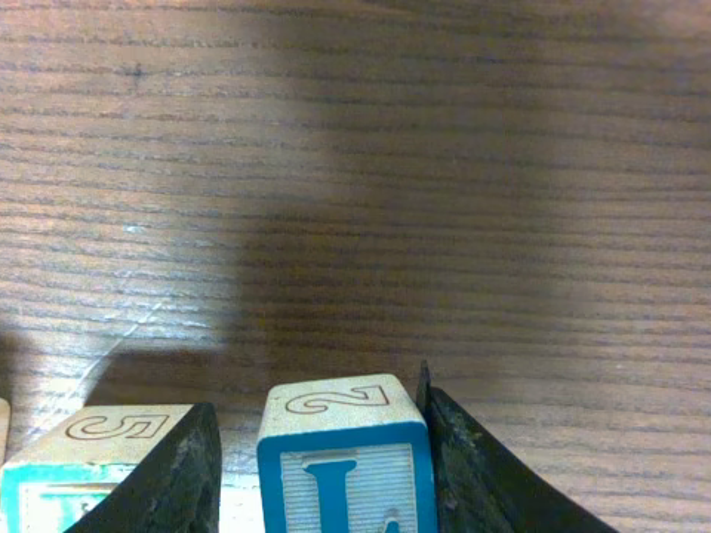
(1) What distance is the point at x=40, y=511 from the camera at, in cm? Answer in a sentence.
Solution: I'd estimate 7.7 centimeters.
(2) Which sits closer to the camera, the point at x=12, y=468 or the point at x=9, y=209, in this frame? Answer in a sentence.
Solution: That's the point at x=12, y=468.
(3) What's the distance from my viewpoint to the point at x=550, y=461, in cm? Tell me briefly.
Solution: 11.8 centimeters, roughly.
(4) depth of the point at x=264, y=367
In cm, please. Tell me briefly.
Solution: Roughly 11.0 centimeters from the viewpoint.
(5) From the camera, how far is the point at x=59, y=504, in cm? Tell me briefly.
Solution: Somewhere near 7.7 centimeters.
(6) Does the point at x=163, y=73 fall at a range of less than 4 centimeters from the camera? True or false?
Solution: False
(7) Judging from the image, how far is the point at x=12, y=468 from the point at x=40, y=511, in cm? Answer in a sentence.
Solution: The distance is about 0.9 centimeters.
